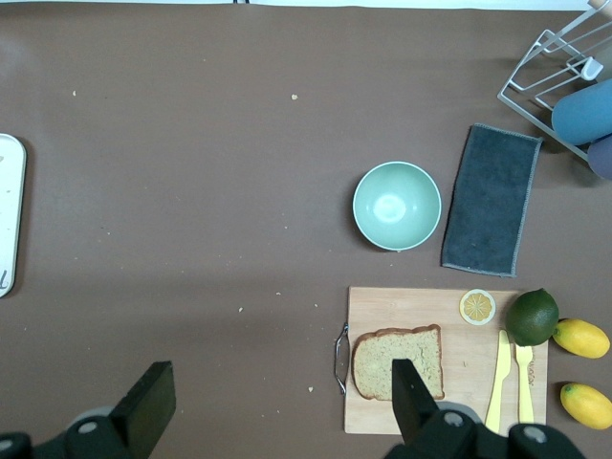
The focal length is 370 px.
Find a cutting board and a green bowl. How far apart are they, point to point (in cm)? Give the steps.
Cutting board: pixel (375, 308), depth ≈ 59.4 cm
Green bowl: pixel (396, 201), depth ≈ 59.4 cm
Gap in the image plane ≈ 17.5 cm
Depth gap = 59.4 - 59.4 = 0.0 cm
Total distance = √(gap in the image plane² + depth gap²) = √(17.5² + 0.0²) = 17.5 cm
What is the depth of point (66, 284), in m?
0.594
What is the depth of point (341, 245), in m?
0.604
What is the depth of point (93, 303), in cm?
59.4
